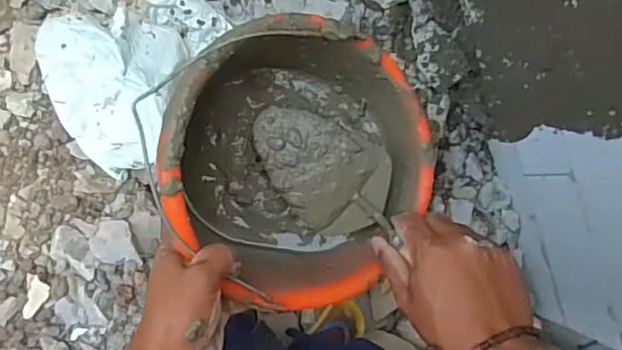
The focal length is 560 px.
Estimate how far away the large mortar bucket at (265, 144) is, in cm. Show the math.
Edge pixels: (142, 153), (435, 153)
Physical size ≈ 25.6 cm
Apparent size = 435 − 142 = 293 px
Depth = focal length × physical size ÷ apparent size = 560 × 25.6 ÷ 293 = 48.9 cm
